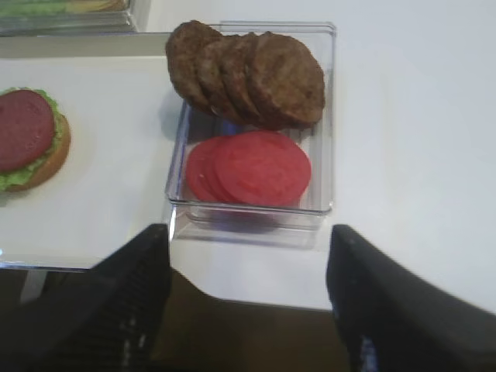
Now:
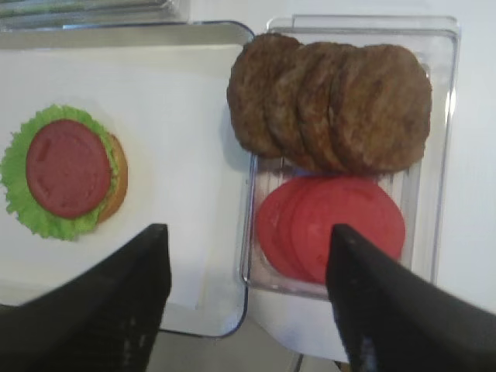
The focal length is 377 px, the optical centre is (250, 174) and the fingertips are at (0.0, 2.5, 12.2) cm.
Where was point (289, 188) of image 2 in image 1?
[214, 141]
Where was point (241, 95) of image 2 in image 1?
[176, 50]
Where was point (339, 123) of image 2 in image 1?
[253, 72]
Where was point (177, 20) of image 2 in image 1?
[132, 33]
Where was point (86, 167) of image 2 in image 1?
[31, 127]
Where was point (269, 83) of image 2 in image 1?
[199, 47]
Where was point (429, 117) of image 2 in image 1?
[323, 93]
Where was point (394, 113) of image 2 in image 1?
[295, 82]
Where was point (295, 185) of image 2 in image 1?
[220, 139]
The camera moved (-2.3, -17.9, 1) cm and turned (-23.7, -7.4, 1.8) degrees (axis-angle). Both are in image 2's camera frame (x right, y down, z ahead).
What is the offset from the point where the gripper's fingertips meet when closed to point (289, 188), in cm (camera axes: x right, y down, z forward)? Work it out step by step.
Match in image 1: (214, 141)
Lens distortion: small
Without the rotation = (214, 141) rotated by (23.7, 7.4, -1.8) degrees = (258, -31)
Parallax in y = -31 - 188 = -219 px
Pixels from centre = -31 - 174 = -205 px
Depth = (focal length · move down - pixels from centre · move ahead) / parallax = (377 · (-17.9) - (-205) · 1) / (-219) = (-6748.3 - (-205)) / (-219) = -6543.3 / (-219) = 29.9 cm
Right of the camera = (x - centre x) · depth / focal length = (289 - 250) · 29.9 / 377 = 3.1 cm
Down from the camera = (y - centre y) · depth / focal length = (188 - 174) · 29.9 / 377 = 1.1 cm
Offset = (right, down, depth) - fingertips = (3.1, 1.1, 29.9) - (0.0, 2.5, 12.2) = (3.1, -1.4, 17.7) cm
Would the fingertips close on that exact spot? no
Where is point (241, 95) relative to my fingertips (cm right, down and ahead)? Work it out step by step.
Match in image 1: (176, 50)
Lens distortion: small
Without the rotation = (176, 50) rotated by (23.7, 7.4, -1.8) degrees = (206, -156)
Parallax in y = -156 - 95 = -251 px
Pixels from centre = -156 - 174 = -330 px
Depth = (focal length · move down - pixels from centre · move ahead) / parallax = (377 · (-17.9) - (-330) · 1) / (-251) = (-6748.3 - (-330)) / (-251) = -6418.3 / (-251) = 25.6 cm
Right of the camera = (x - centre x) · depth / focal length = (241 - 250) · 25.6 / 377 = -0.6 cm
Down from the camera = (y - centre y) · depth / focal length = (95 - 174) · 25.6 / 377 = -5.4 cm
Offset = (right, down, depth) - fingertips = (-0.6, -5.4, 25.6) - (0.0, 2.5, 12.2) = (-0.6, -7.9, 13.4) cm
Would the fingertips close on that exact spot? no
